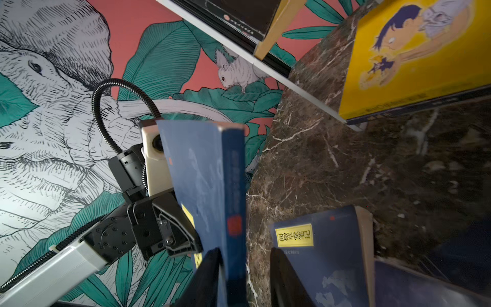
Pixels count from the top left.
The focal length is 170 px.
If the image were mirrored left-to-right, which side would the blue book at pixel (x=324, y=241) be on relative to the yellow cartoon book at pixel (x=420, y=64), left or right?
1. right 2. left
1.
If the yellow cartoon book at pixel (x=420, y=64) is struck on the side facing toward the blue book at pixel (x=324, y=241), which way does it get knocked from the camera's view, left or right?
1. right 2. left
1.
